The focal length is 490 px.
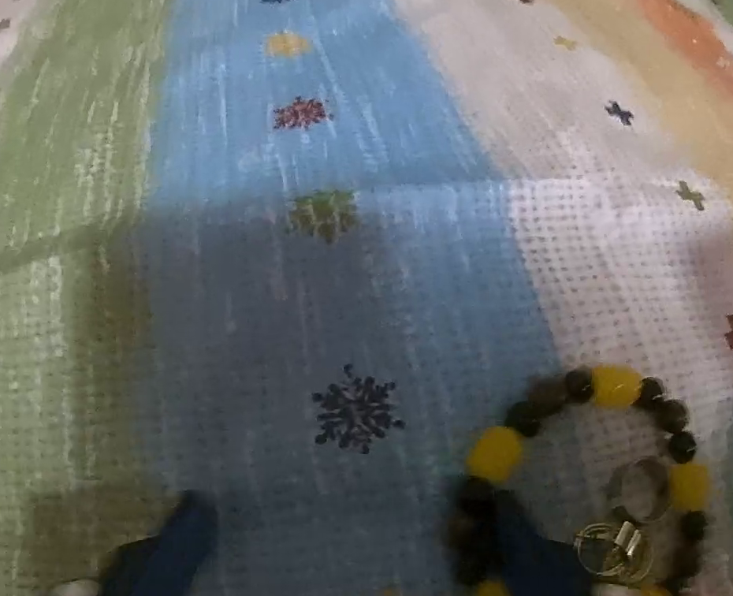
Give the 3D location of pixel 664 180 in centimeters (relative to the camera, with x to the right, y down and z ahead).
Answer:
(12.1, -5.3, 16.8)

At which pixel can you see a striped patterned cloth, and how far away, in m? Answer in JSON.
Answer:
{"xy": [258, 191], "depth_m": 0.150}

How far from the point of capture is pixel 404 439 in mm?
115

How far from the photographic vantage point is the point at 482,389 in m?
0.12

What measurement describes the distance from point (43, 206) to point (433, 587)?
175mm

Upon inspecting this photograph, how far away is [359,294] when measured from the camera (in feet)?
0.44

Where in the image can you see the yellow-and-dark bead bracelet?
[578, 481]

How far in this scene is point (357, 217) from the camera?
0.14 metres

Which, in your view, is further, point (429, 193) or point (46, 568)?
point (429, 193)

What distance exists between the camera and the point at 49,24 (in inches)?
8.61

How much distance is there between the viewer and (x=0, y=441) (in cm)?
10.3

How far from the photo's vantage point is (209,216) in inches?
5.65

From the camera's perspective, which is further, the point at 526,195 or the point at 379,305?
the point at 526,195

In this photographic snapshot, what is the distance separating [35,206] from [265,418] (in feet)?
0.40

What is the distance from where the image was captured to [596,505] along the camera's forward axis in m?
0.11

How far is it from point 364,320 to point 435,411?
0.100 feet

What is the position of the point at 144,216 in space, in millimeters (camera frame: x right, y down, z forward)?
(-71, -28, 144)

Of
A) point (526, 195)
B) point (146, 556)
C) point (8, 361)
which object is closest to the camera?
point (146, 556)

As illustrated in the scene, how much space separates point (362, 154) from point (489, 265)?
0.189 ft
